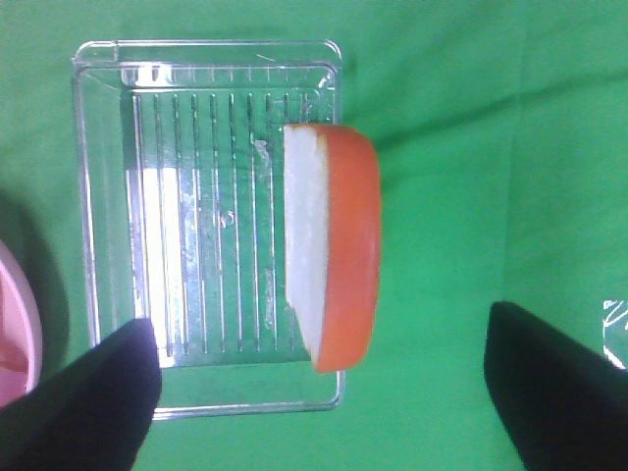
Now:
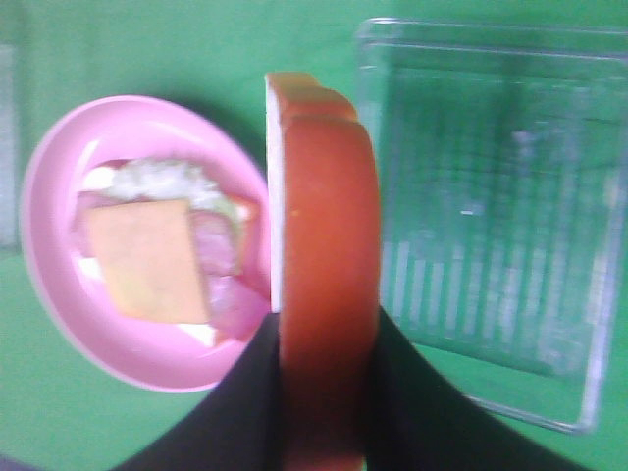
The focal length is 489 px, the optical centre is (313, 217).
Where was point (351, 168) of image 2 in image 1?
moved
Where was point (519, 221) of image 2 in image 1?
[270, 223]
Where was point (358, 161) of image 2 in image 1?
moved
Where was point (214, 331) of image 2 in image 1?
out of view
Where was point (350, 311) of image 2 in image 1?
moved
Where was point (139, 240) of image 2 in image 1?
out of view
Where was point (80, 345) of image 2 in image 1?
out of view
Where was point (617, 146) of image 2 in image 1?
hidden
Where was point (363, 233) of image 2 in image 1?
moved
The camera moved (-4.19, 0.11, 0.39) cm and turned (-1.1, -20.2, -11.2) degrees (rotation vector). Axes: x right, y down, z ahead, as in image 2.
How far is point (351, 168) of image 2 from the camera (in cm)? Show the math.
Same point in image 1: it moved, so can't triangulate
Estimated depth ≈ 8.4 cm
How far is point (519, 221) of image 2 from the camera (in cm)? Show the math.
Same point in image 1: (270, 223)
Lens distortion: small
Corrected for the turn = (270, 223) rotated by (1.1, 20.2, 11.2) degrees = (445, 222)
Disparity in x = 445 − 519 = -74 px
Pixels from centre = 445 − 313 = 132 px
Depth = (focal length × move right − pixels from centre × move ahead) ÷ disparity = (489 × (-4.19) − 132 × 0.39) ÷ (-74) = (-2048.91 − 51.48) ÷ (-74) = -2100.39 ÷ (-74) = 28.4 cm
